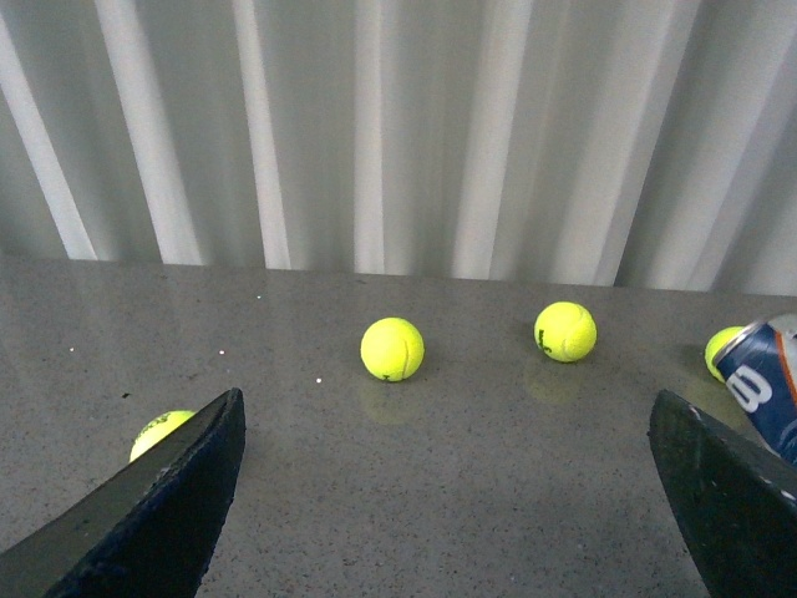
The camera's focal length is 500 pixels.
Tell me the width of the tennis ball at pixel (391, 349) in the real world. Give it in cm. 7cm
